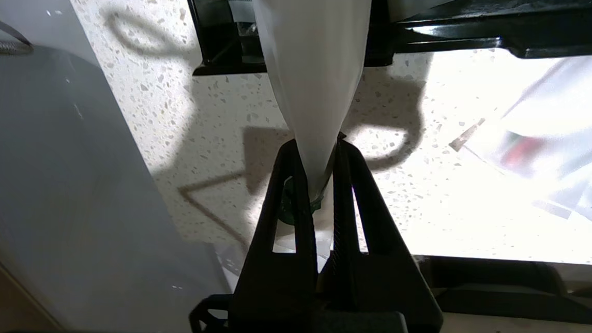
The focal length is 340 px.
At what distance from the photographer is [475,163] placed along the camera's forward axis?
20.5 cm

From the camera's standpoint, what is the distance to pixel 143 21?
0.199 meters

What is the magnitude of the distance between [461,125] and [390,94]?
0.044m

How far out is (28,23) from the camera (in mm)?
477

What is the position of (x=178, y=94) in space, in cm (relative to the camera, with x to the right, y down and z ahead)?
(-7.8, -4.8, 22.4)

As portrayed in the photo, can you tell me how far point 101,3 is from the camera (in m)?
0.198

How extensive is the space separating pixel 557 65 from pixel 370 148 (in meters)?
0.104

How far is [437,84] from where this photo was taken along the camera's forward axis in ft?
0.613

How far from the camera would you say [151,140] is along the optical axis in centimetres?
25.1

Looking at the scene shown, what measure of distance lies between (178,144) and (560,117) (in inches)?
9.34

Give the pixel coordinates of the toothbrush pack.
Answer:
(314, 69)

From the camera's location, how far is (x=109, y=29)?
0.675 ft

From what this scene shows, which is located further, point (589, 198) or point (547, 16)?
point (589, 198)

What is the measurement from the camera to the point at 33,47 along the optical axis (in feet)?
1.633

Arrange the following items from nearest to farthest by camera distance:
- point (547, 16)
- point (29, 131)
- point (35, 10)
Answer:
point (547, 16), point (35, 10), point (29, 131)

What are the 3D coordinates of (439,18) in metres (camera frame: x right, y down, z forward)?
(0.070, -0.072, 0.165)

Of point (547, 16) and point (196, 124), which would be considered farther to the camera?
point (196, 124)

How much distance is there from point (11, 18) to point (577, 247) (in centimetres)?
70.2
